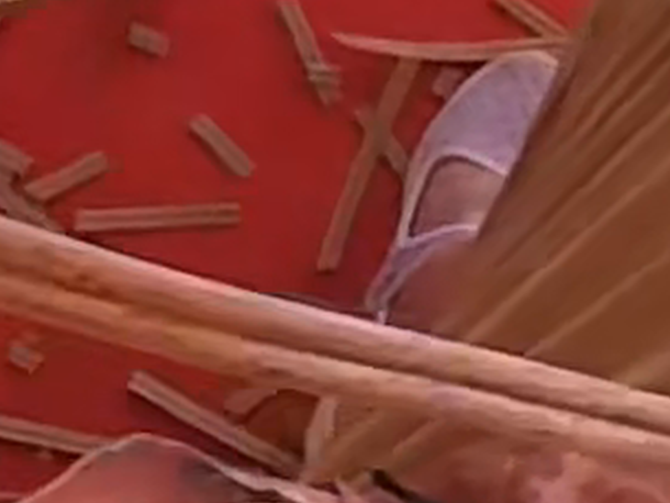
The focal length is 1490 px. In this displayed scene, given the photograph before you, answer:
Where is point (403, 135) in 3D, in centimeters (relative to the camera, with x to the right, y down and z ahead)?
(3.6, -6.2, 80.1)

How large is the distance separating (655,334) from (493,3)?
0.456 metres

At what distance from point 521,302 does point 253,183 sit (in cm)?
39.9

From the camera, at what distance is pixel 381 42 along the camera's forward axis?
80.5 cm

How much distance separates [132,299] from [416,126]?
2.039 ft

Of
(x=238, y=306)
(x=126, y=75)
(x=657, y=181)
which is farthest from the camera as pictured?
(x=126, y=75)

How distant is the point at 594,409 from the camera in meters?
0.234

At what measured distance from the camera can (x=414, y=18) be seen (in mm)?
806

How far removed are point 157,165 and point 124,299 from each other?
604mm

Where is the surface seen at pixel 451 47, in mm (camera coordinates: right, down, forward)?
(62, -109, 807)

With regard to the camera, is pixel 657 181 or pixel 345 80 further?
pixel 345 80

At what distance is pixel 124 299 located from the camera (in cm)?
18.6

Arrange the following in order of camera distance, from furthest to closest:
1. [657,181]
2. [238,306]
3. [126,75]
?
[126,75] > [657,181] > [238,306]

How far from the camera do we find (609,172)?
16.29 inches

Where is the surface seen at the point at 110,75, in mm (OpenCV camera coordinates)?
(-117, -92, 782)

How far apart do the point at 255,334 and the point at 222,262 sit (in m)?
0.591

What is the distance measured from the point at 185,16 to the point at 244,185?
0.310ft

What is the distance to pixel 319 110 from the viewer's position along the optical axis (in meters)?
0.801

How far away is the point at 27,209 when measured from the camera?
0.764 m

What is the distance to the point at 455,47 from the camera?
0.807 m

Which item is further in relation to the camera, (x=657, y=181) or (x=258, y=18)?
(x=258, y=18)

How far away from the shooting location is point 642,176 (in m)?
0.407
